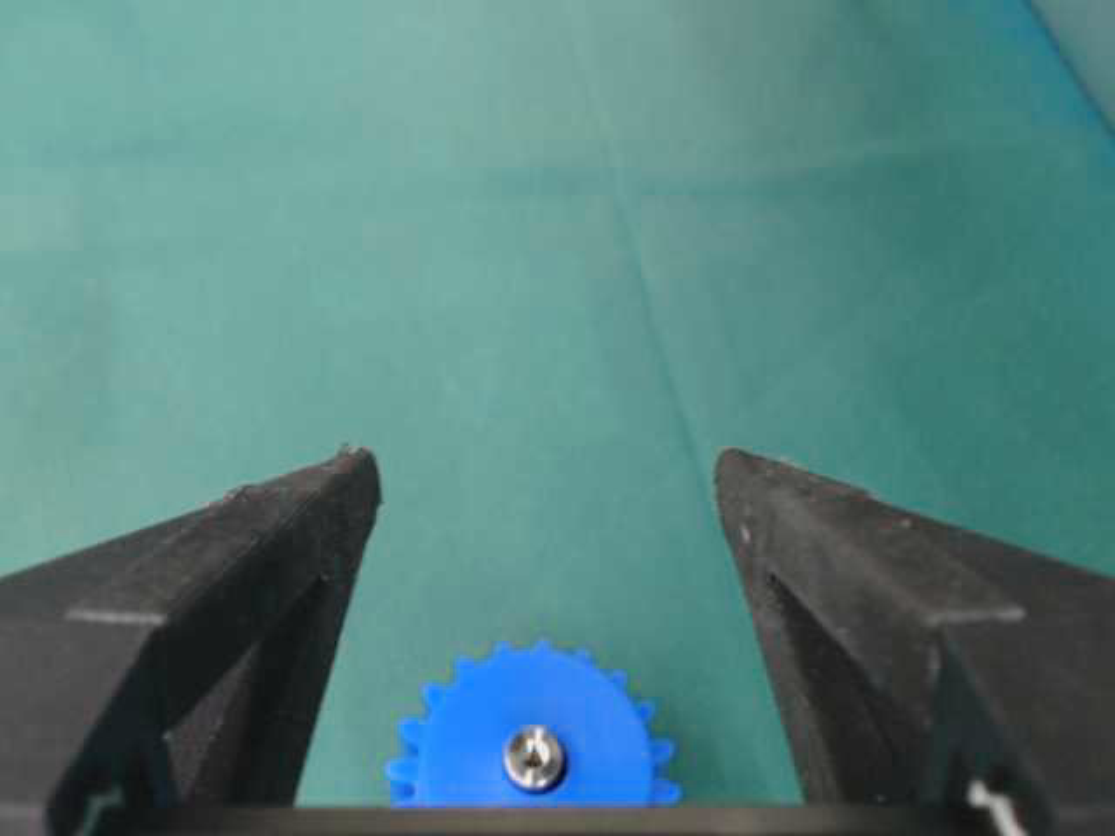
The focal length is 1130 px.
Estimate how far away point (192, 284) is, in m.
0.352
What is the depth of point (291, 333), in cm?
34.4
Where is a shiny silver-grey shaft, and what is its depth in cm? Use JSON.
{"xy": [535, 756], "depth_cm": 23.4}
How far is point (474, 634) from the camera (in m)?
0.296
